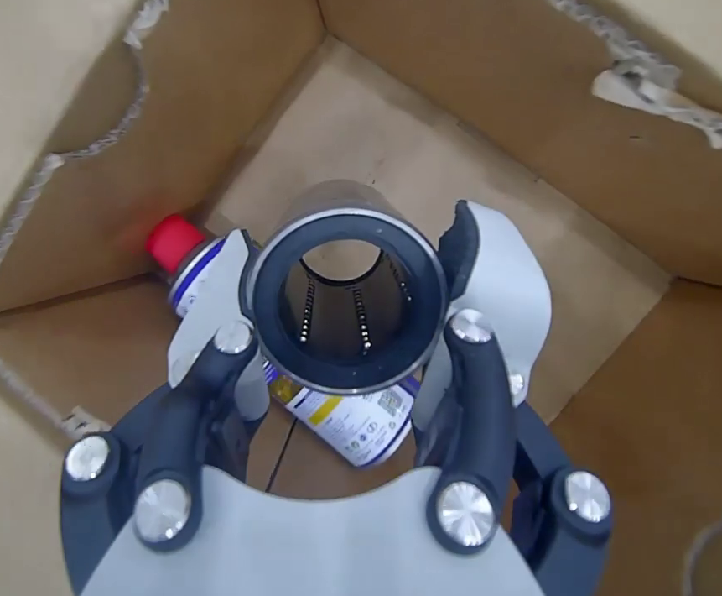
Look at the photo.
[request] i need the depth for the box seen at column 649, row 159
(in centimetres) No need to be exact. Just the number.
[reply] 16
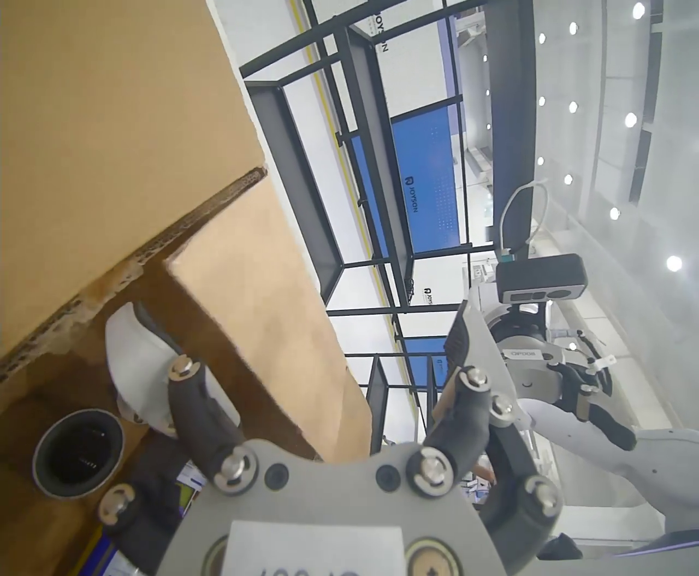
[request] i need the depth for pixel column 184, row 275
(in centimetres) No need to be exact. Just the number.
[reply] 11
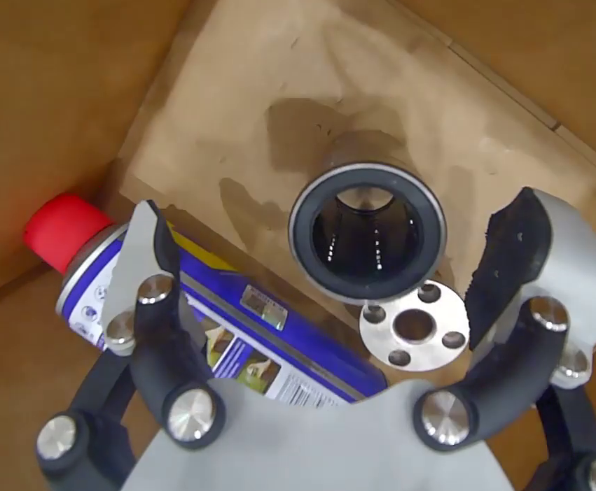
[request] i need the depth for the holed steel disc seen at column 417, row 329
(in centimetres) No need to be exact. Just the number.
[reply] 17
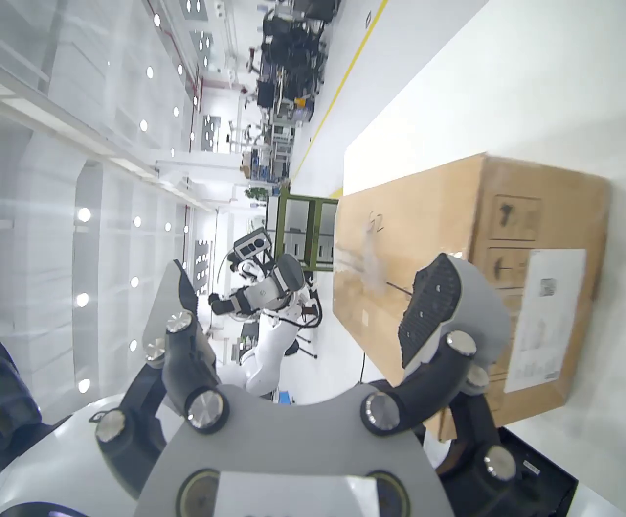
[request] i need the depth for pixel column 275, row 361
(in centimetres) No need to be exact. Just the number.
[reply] 64
